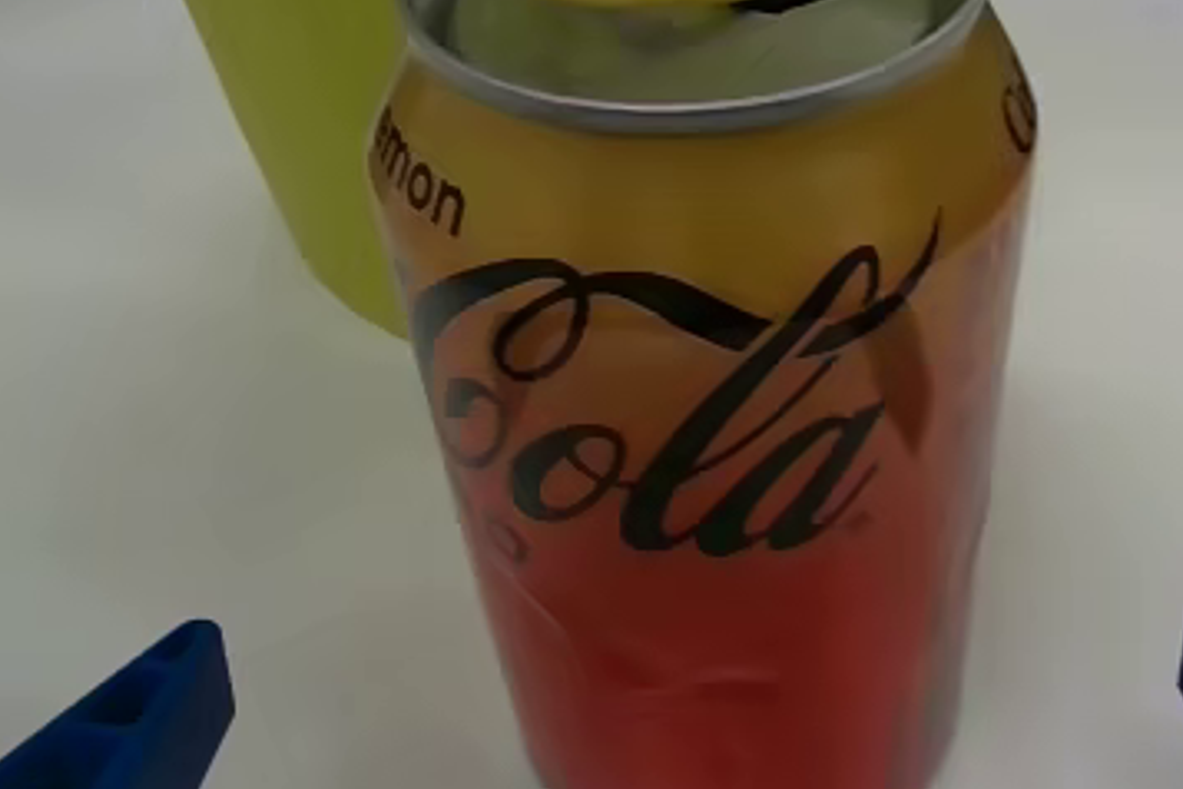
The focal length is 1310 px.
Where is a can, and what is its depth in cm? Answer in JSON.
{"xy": [707, 253], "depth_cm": 10.3}
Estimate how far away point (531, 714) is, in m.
0.161
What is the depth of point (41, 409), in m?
0.251
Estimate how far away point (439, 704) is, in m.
0.195
